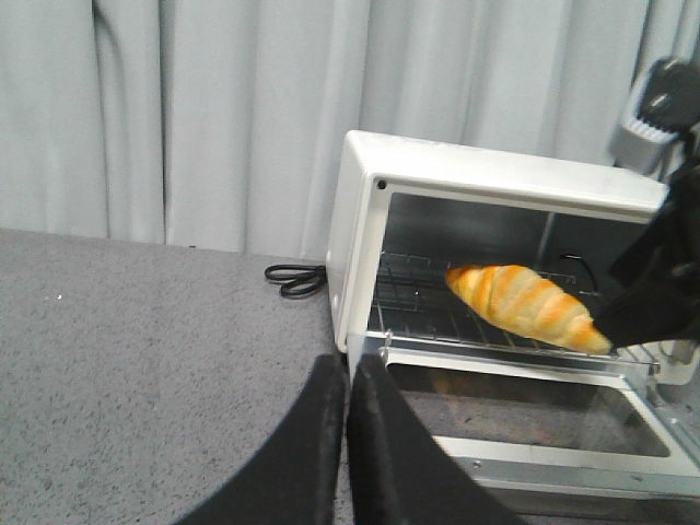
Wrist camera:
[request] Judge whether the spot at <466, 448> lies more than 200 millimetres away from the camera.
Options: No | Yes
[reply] Yes
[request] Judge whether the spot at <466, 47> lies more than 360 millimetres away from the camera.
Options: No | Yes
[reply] Yes
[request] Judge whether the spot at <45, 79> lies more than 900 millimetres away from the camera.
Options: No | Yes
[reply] No
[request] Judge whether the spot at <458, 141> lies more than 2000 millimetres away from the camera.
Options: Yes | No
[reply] No
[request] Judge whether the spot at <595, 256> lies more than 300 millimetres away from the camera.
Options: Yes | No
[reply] Yes
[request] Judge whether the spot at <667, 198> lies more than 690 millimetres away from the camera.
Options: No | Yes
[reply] No
